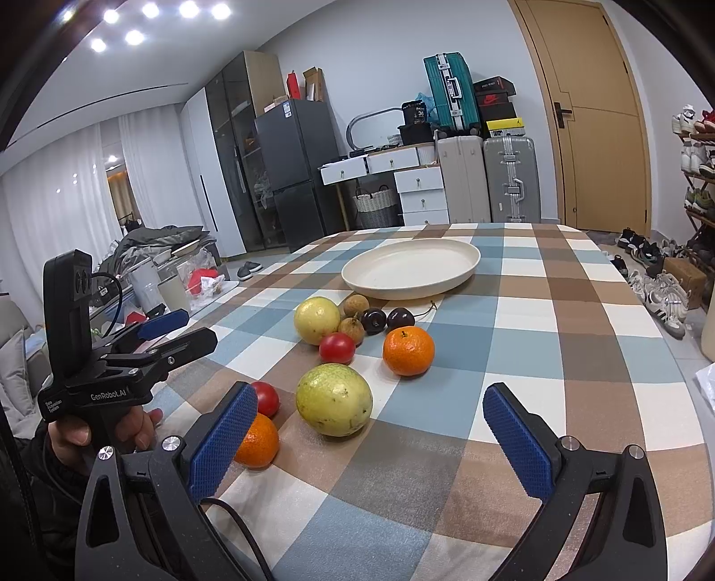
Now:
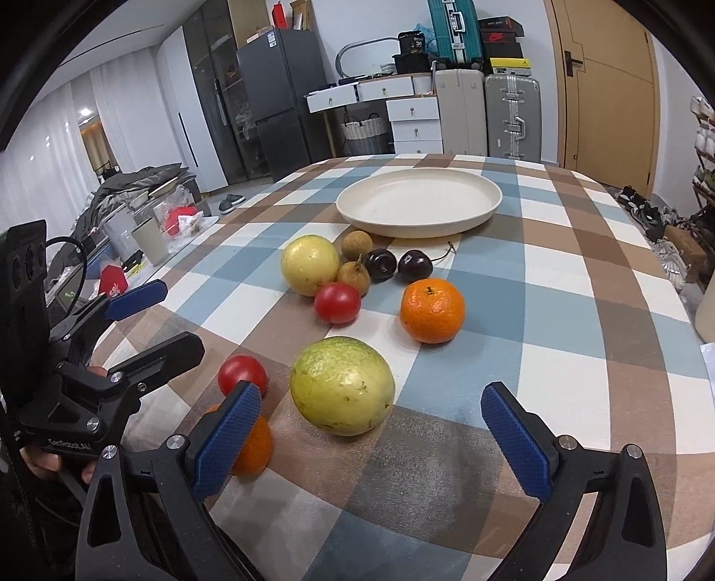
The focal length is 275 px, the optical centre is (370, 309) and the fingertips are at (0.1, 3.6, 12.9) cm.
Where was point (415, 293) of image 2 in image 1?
[393, 337]
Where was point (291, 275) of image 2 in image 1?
[301, 327]
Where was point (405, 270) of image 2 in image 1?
[393, 324]
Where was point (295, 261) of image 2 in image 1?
[305, 316]
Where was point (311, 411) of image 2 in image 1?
[308, 411]
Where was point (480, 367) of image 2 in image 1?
[448, 392]
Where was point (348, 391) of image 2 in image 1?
[334, 394]
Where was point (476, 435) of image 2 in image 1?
[441, 441]
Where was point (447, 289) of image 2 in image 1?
[418, 333]
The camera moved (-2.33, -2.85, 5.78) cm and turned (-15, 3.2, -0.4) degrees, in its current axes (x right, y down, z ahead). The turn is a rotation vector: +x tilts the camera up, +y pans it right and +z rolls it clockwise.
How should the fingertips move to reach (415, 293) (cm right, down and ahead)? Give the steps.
Match in image 1: (393, 337)
Lens distortion: small
Corrected for the turn = (393, 337) rotated by (15, -3.2, 0.4) degrees = (378, 265)
Disparity in x = 378 - 415 = -37 px
Pixels from centre = 378 - 370 = 8 px
Depth = (focal length · move right - pixels from centre · move ahead) / disparity = (275 · (-2.33) - 8 · 5.78) / (-37) = (-640.75 - 46.24) / (-37) = -686.99 / (-37) = 18.6 cm
Right of the camera = (x - centre x) · depth / focal length = (415 - 370) · 18.6 / 275 = 3.0 cm
Down from the camera = (y - centre y) · depth / focal length = (293 - 309) · 18.6 / 275 = -1.1 cm
Offset = (right, down, depth) - fingertips = (3.0, -1.1, 18.6) - (0.1, 3.6, 12.9) = (2.9, -4.7, 5.7) cm
Between the fingers? no
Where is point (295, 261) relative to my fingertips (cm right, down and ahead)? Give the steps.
Match in image 1: (305, 316)
Lens distortion: too large to triangulate
Depth by eye ≈ 22.3 cm
Right of the camera ≈ -6.3 cm
Down from the camera ≈ -4.0 cm
Offset = (right, down, depth) - fingertips = (-6.3, -4.0, 22.3) - (0.1, 3.6, 12.9) = (-6.4, -7.6, 9.4) cm
Between the fingers? no
